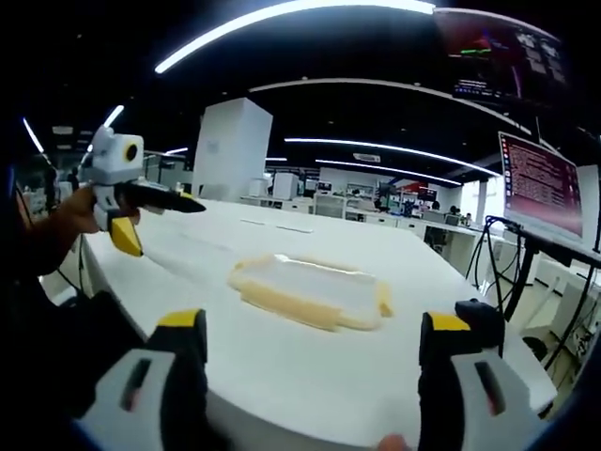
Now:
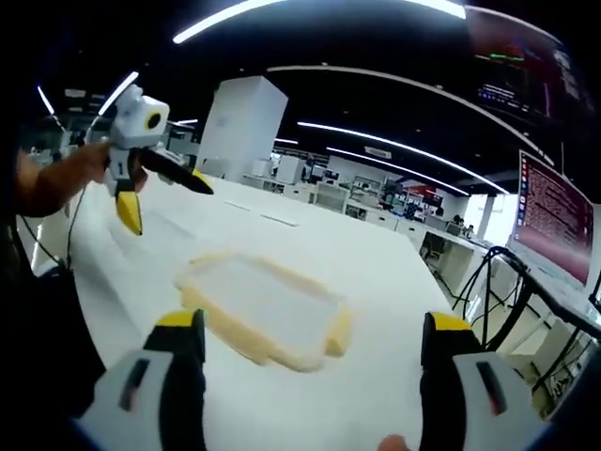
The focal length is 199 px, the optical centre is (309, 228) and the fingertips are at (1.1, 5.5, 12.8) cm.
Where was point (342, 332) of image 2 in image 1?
[388, 300]
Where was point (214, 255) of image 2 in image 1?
[258, 259]
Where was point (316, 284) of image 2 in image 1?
[353, 269]
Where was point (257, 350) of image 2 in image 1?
[326, 321]
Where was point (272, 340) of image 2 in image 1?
[337, 310]
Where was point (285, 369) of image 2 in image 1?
[351, 331]
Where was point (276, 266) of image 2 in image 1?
[314, 261]
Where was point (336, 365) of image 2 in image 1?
[390, 324]
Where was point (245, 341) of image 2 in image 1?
[314, 315]
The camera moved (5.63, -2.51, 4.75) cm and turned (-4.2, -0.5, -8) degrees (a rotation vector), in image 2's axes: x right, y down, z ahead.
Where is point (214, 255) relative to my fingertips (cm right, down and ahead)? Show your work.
In image 1: (258, 259)
Lens distortion: too large to triangulate
Depth by eye ≈ 28.5 cm
Right of the camera ≈ -15.0 cm
Down from the camera ≈ 4.2 cm
Offset = (right, down, depth) - fingertips = (-15.0, 4.2, 28.5) - (1.1, 5.5, 12.8) = (-16.1, -1.3, 15.7) cm
If I closed now, would that point be between the fingertips? no
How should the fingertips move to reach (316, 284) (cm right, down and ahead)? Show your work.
In image 1: (353, 269)
Lens distortion: small
Corrected for the turn = (353, 269) rotated by (4.2, 0.5, 8) degrees = (349, 260)
Disparity in x = 349 - 316 = 33 px
Pixels from centre = 349 - 309 = 40 px
Depth = (focal length · move right - pixels from centre · move ahead) / disparity = (199 · 5.63 - 40 · 4.75) / 33 = (1120.37 - 190) / 33 = 930.37 / 33 = 28.2 cm
Right of the camera ≈ 1.0 cm
Down from the camera ≈ 8.2 cm
Offset = (right, down, depth) - fingertips = (1.0, 8.2, 28.2) - (1.1, 5.5, 12.8) = (-0.1, 2.7, 15.4) cm
If I closed now, would that point be between the fingertips? no
